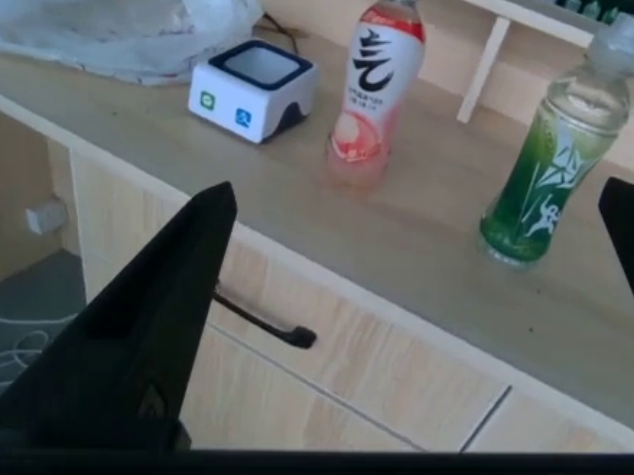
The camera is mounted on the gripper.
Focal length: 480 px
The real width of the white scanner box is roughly 12.8 centimetres.
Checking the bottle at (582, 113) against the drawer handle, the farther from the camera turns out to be the drawer handle.
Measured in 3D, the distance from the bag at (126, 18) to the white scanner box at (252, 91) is 35.3 centimetres.
